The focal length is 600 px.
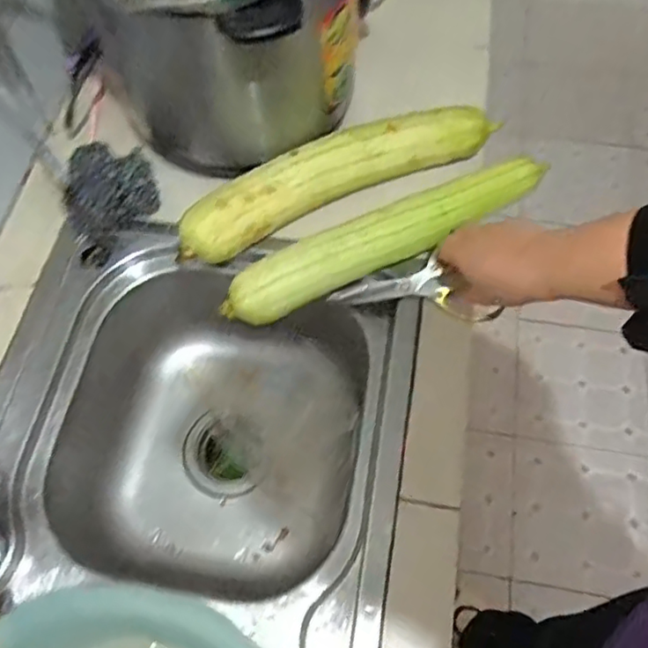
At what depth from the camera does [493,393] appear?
130.5cm

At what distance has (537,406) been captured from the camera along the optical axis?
130.8 centimetres

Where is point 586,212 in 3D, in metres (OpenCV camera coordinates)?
(0.681, -0.289, 1.544)

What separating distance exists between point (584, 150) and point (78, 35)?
4.377 feet

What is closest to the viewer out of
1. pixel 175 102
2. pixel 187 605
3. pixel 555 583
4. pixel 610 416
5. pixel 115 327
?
pixel 187 605

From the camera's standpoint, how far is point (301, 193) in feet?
2.090

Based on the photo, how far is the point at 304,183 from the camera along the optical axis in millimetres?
632

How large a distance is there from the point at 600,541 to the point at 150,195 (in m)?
1.099

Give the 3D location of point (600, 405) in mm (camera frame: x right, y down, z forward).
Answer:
(611, 180, 1315)

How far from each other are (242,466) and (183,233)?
0.922 ft

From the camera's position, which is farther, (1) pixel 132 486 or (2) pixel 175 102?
(1) pixel 132 486

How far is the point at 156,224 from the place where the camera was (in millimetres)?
651

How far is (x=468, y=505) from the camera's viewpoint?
4.052 ft

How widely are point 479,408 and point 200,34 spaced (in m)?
1.002

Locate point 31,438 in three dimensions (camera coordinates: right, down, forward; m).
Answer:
(-0.277, 0.109, 0.565)

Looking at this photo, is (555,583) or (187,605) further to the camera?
(555,583)

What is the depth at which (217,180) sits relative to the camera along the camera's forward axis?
682 millimetres

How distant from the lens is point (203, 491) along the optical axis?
0.700 m

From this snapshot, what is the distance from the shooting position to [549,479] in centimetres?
125.6

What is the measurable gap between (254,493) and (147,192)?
0.359 m

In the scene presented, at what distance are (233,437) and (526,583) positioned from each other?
0.779 m

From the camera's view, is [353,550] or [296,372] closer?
[353,550]

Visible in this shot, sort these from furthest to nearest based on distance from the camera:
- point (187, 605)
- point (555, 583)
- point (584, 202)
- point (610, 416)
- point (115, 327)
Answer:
1. point (584, 202)
2. point (610, 416)
3. point (555, 583)
4. point (115, 327)
5. point (187, 605)
